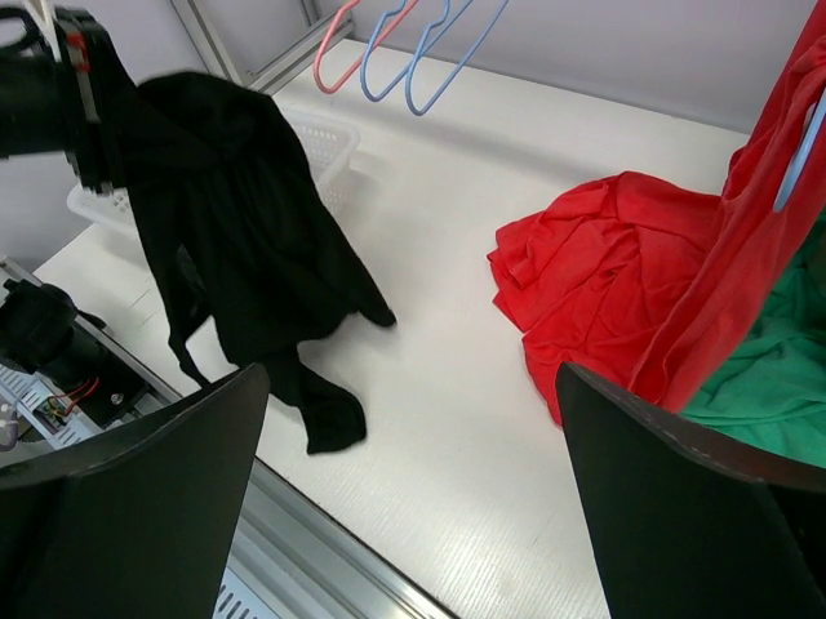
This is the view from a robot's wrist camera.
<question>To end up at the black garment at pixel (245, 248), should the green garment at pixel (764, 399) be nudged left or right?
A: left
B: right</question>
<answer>A</answer>
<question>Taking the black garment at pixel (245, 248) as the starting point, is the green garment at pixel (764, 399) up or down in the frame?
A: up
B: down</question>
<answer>B</answer>
